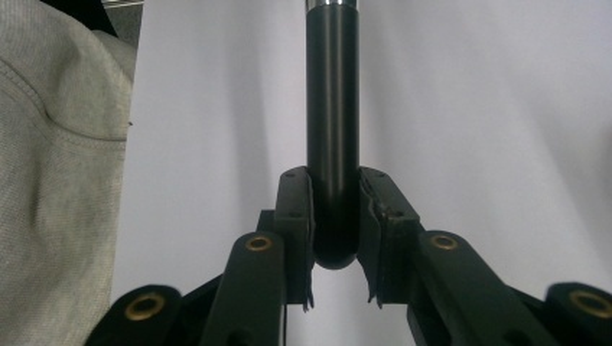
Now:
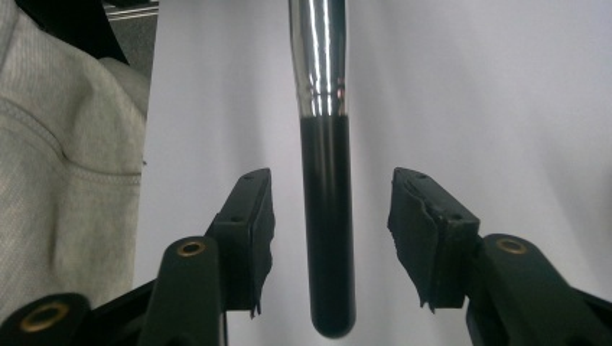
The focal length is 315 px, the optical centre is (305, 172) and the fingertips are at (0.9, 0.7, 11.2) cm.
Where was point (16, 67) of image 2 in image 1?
out of view
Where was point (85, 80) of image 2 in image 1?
[71, 41]
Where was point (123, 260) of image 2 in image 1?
[109, 224]
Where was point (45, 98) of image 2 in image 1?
[25, 52]
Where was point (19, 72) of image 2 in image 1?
out of view
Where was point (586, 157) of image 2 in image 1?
[583, 117]
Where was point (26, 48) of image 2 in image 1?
[6, 1]
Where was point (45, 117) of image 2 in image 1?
[26, 71]
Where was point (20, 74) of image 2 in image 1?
[1, 25]
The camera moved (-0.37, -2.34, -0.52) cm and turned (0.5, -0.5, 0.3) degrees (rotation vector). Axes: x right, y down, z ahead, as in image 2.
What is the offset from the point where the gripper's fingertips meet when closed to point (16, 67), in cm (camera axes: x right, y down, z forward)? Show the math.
Match in image 1: out of view, so can't triangulate
Depth by eye ≈ 18.8 cm
Right of the camera ≈ -17.4 cm
Down from the camera ≈ -6.4 cm
From the fingertips = (right, down, depth) - fingertips = (-17.4, -6.4, 18.8) - (0.9, 0.7, 11.2) = (-18.3, -7.1, 7.6) cm
Between the fingers? no
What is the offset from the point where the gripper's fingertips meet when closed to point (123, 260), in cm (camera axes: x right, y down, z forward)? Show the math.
Match in image 1: (109, 224)
Lens distortion: small
With the camera's turn undone = (109, 224) rotated by (-0.5, 0.5, -0.3) degrees = (113, 228)
Parallax in y = 228 - 260 = -32 px
Pixels from centre = 228 - 172 = 56 px
Depth = (focal length × move down - pixels from centre × move ahead) / parallax = (315 × (-2.34) - 56 × (-0.52)) / (-32) = (-737.1 - (-29.12)) / (-32) = -707.98 / (-32) = 22.1 cm
Right of the camera = (x - centre x) × depth / focal length = (123 - 305) × 22.1 / 315 = -12.8 cm
Down from the camera = (y - centre y) × depth / focal length = (260 - 172) × 22.1 / 315 = 6.2 cm
From the fingertips = (right, down, depth) - fingertips = (-12.8, 6.2, 22.1) - (0.9, 0.7, 11.2) = (-13.7, 5.5, 10.9) cm
Between the fingers? no
